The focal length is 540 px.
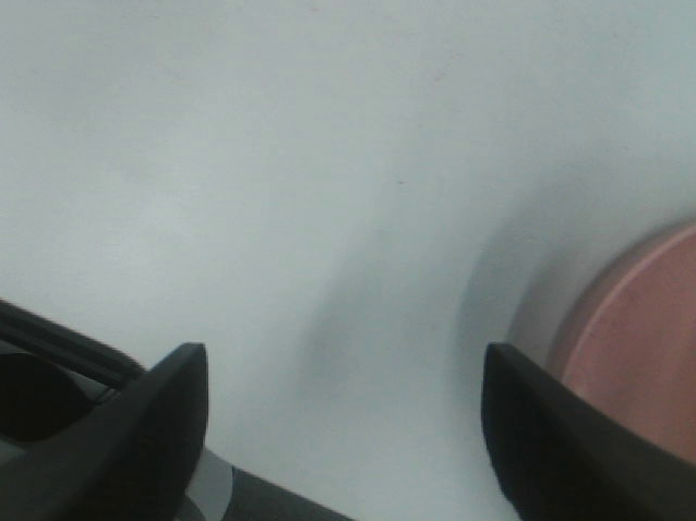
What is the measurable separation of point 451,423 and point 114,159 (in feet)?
0.587

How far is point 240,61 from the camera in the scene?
0.224 m

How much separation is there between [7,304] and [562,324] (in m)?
0.232

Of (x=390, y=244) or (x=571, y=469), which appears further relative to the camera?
(x=390, y=244)

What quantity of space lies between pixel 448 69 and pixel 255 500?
0.202 m

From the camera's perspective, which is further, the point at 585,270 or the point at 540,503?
the point at 585,270

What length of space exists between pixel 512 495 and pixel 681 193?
197 mm

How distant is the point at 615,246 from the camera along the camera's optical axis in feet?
0.798

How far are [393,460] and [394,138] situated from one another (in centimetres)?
13.7

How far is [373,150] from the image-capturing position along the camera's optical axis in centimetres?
23.1

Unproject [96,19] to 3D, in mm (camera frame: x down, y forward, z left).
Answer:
(-97, 218, 101)

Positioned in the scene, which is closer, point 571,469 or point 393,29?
point 571,469

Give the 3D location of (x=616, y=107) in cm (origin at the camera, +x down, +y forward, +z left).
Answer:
(-6.8, 24.2, -12.0)

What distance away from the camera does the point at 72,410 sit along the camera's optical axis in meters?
0.229

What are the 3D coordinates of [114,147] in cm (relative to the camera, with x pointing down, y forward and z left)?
(-4.6, 22.1, 9.5)

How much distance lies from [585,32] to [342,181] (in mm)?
128

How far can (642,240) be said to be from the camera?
0.244 meters

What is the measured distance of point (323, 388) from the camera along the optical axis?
233 mm

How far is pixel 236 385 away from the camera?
0.230 meters

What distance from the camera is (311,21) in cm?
22.7

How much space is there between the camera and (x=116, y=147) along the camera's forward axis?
22.1 cm
